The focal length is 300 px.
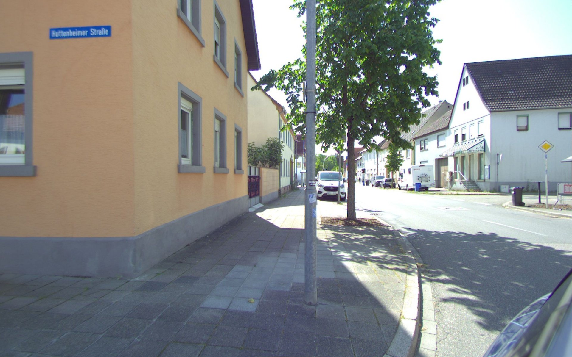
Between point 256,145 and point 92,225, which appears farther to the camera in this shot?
point 256,145

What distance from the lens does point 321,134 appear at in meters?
8.49

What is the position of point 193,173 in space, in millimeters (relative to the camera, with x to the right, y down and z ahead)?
(-1849, -27, 6182)

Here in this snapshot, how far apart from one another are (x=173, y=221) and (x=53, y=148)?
2.03 meters

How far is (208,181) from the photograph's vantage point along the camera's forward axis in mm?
7208

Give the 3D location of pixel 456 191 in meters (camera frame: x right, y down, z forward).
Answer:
(14.92, 1.38, 25.29)

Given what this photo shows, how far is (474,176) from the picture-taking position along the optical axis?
29335 mm

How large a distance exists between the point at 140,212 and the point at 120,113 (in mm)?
1342

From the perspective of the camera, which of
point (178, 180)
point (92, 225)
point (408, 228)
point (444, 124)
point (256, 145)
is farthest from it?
point (444, 124)

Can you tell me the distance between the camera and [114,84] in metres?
4.02

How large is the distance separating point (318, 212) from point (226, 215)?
462cm

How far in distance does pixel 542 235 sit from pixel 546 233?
0.36 meters

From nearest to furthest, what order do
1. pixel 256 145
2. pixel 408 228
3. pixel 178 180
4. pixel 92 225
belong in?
pixel 92 225 < pixel 178 180 < pixel 408 228 < pixel 256 145

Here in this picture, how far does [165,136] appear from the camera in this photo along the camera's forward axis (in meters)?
4.99

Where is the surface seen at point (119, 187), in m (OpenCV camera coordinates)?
(-2.22, 0.16, 4.03)

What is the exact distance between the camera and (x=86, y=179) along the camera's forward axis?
404cm

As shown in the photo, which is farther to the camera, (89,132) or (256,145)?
(256,145)

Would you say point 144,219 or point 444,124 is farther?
point 444,124

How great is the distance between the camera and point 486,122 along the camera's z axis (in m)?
26.6

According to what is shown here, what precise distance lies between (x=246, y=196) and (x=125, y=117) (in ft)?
25.8

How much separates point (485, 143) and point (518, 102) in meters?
4.03

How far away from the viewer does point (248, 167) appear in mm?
12842

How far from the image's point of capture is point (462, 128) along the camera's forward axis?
102 feet
